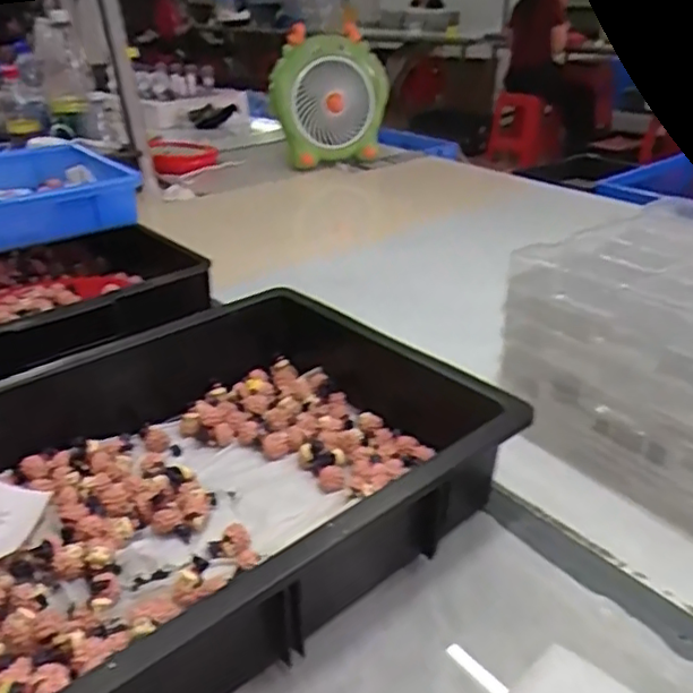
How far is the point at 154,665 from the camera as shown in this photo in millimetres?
305

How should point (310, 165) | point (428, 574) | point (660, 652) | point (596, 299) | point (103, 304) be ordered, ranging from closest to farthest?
point (660, 652), point (428, 574), point (596, 299), point (103, 304), point (310, 165)

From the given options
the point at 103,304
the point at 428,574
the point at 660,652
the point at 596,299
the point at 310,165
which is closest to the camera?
the point at 660,652

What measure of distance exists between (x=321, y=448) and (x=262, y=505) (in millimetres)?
68

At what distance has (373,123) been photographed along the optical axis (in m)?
1.662

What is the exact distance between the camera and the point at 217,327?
2.127 ft

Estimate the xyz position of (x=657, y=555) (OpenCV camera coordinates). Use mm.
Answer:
(231, 155, 490)

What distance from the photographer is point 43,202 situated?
2.544 ft

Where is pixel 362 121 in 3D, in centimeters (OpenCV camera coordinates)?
(4.1, -56.2, 164.9)

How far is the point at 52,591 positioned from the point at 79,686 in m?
0.176

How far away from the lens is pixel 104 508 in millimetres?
506

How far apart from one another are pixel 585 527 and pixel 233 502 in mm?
276

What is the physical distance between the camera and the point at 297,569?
1.166 ft

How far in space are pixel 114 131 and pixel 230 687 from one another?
1450 mm

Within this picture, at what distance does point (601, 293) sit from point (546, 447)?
145 mm

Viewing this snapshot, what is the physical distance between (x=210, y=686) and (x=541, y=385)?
364 mm

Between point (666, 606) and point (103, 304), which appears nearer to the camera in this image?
point (666, 606)

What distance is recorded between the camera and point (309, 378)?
0.661 meters

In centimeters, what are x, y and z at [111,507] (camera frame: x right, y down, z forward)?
(-18.0, 12.4, 50.5)

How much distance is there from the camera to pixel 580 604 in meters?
0.443

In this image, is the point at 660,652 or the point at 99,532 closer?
the point at 660,652

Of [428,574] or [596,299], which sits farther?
[596,299]

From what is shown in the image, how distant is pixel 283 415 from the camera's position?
2.039 feet
